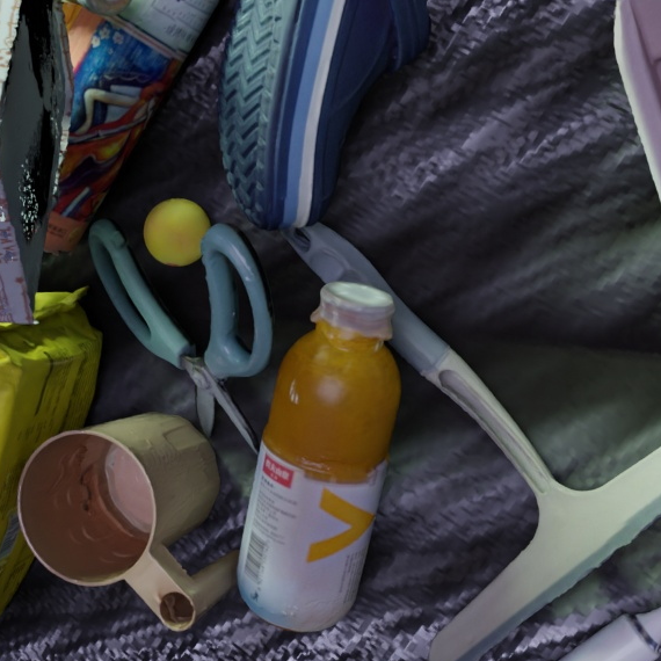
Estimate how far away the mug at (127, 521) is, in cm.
60.6
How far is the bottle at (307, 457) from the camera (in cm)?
56.6
